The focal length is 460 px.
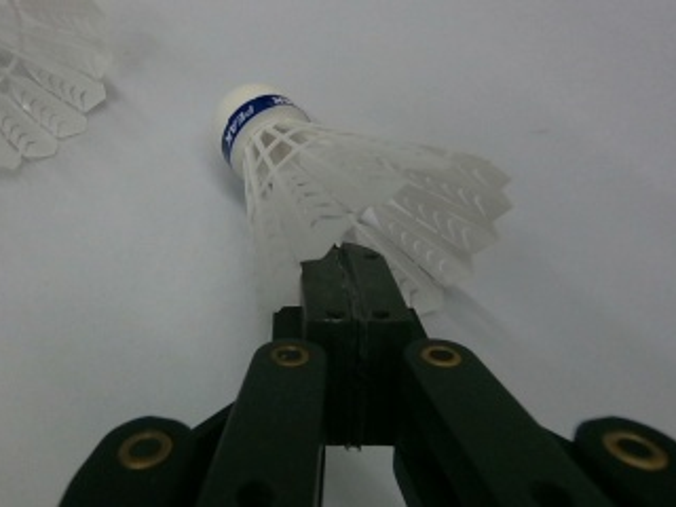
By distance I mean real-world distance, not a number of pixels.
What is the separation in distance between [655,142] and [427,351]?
0.480 ft

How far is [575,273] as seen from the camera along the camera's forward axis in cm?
14.4

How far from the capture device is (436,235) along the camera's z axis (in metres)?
0.11

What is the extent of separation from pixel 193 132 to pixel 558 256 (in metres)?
0.12

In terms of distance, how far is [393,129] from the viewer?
0.16 metres

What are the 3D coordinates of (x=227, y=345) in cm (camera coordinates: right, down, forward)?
(-3.0, 2.5, 12.2)

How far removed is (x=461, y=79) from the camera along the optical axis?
0.17 m

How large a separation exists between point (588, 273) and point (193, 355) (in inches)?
4.65

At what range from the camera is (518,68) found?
17.4 cm

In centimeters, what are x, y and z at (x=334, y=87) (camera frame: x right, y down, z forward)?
(-0.1, -5.8, 16.1)

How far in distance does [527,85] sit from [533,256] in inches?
2.67

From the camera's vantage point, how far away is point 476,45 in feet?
0.58

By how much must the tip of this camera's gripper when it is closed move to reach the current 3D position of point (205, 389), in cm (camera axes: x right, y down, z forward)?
(-3.4, 2.9, 0.4)

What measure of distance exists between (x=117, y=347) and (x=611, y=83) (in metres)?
0.19

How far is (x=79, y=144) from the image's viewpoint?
140 mm

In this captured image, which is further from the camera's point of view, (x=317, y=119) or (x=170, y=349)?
(x=317, y=119)

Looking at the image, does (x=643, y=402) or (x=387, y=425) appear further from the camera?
(x=643, y=402)

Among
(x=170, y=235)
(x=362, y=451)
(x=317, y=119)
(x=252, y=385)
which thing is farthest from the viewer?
(x=317, y=119)

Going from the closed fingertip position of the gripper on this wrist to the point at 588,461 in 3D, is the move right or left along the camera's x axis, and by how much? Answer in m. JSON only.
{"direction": "right", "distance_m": 0.029}

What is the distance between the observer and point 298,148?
97 millimetres

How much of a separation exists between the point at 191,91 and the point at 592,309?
0.471 feet

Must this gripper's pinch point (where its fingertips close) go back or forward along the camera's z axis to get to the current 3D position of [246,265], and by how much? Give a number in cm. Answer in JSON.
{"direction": "forward", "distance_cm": 1.9}

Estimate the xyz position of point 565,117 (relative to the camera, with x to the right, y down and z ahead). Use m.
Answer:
(0.079, -0.048, 0.168)

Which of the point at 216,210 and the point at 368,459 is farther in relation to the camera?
the point at 216,210

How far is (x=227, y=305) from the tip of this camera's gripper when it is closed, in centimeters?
3.4

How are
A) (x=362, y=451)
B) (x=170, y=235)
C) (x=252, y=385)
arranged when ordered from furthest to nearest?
(x=170, y=235)
(x=362, y=451)
(x=252, y=385)

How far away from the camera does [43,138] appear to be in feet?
0.46
